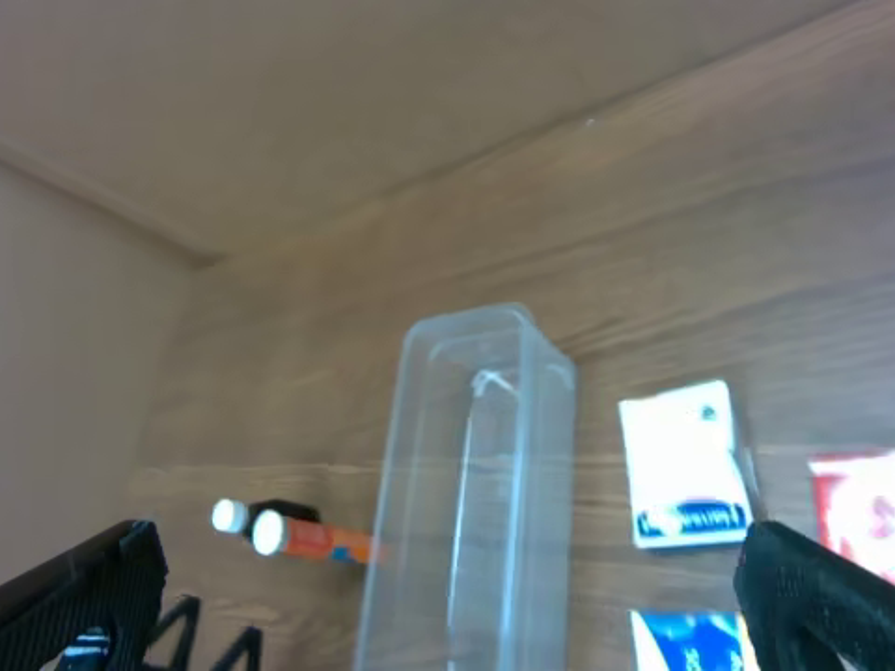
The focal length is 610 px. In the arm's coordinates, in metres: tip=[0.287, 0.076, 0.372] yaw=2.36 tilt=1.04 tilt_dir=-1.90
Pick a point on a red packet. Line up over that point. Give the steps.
Red packet: pixel (888, 500)
Spot straight below the gripper: (817, 613)
Gap right in the image ≈ 0.054 m
Gap up in the image ≈ 0.061 m
Image right, in the arm's axes = (cos(yaw), sin(yaw)) = (cos(2.36), sin(2.36)) = (-0.710, 0.704)
Image up, in the arm's axes = (-sin(yaw), cos(yaw)) = (-0.704, -0.710)
Move = gap right · image right + gap up · image up = 0.054 · (-0.710, 0.704) + 0.061 · (-0.704, -0.710) = (-0.081, -0.005) m
Target = tip + move = (0.287, 0.076) + (-0.081, -0.005) = (0.206, 0.071) m
Distance to move = √((-0.081)² + (-0.005)²) = 0.081 m
Lined up to begin with (within 0.02 m)? 0.081 ≥ 0.02, so no
